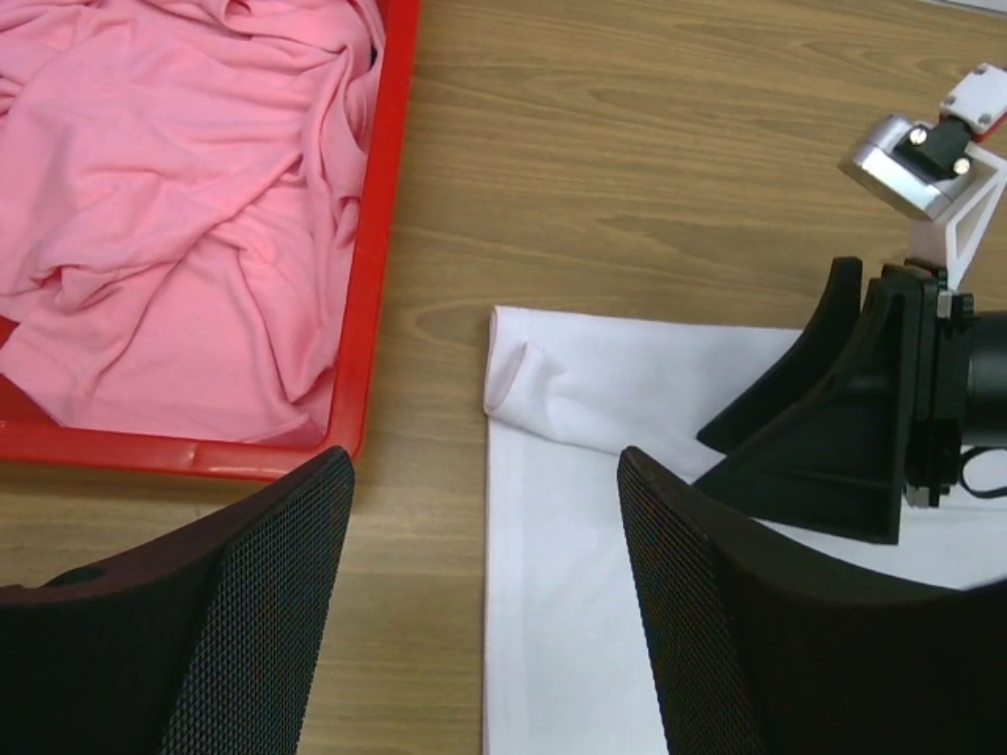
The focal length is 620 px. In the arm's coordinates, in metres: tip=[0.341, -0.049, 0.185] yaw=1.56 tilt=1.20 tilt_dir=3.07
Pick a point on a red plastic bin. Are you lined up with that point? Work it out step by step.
Red plastic bin: at (29, 436)
Going straight down, the gripper lands at: (438, 528)
Offset right in the picture ≈ -0.152 m
Offset up in the picture ≈ 0.021 m
Picture right, in the arm's axes = (cos(yaw), sin(yaw)) = (cos(1.56), sin(1.56)) = (0.011, 1.000)
Picture up, in the arm's axes = (-sin(yaw), cos(yaw)) = (-1.000, 0.011)
Move = offset right * picture right + offset up * picture up = -0.152 * (0.011, 1.000) + 0.021 * (-1.000, 0.011) = (-0.023, -0.152) m
Target = tip + move = (0.341, -0.049) + (-0.023, -0.152) = (0.318, -0.201) m
Length of the move = sqrt((-0.023)^2 + (-0.152)^2) = 0.154 m
Lined up (within 0.02 m)? 0.154 >= 0.02, so no
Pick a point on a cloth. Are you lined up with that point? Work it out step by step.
Cloth: at (183, 137)
Going straight down, the gripper lands at: (438, 528)
Offset right in the picture ≈ -0.145 m
Offset up in the picture ≈ 0.200 m
Picture right, in the arm's axes = (cos(yaw), sin(yaw)) = (cos(1.56), sin(1.56)) = (0.011, 1.000)
Picture up, in the arm's axes = (-sin(yaw), cos(yaw)) = (-1.000, 0.011)
Move = offset right * picture right + offset up * picture up = -0.145 * (0.011, 1.000) + 0.200 * (-1.000, 0.011) = (-0.202, -0.143) m
Target = tip + move = (0.341, -0.049) + (-0.202, -0.143) = (0.139, -0.192) m
Length of the move = sqrt((-0.202)^2 + (-0.143)^2) = 0.247 m
Lined up (within 0.02 m)? 0.247 >= 0.02, so no
